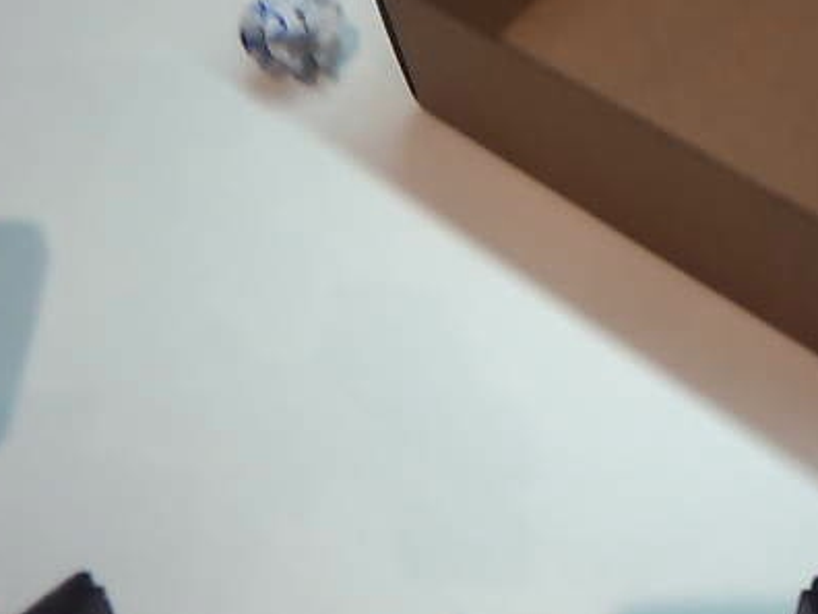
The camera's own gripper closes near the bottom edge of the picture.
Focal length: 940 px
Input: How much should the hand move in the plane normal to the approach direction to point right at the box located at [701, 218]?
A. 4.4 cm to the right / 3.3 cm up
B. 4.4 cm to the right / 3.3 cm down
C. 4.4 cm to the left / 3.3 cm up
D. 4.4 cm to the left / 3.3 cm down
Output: B
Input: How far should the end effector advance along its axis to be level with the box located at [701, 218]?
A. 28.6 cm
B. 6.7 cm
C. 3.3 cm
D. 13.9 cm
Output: D
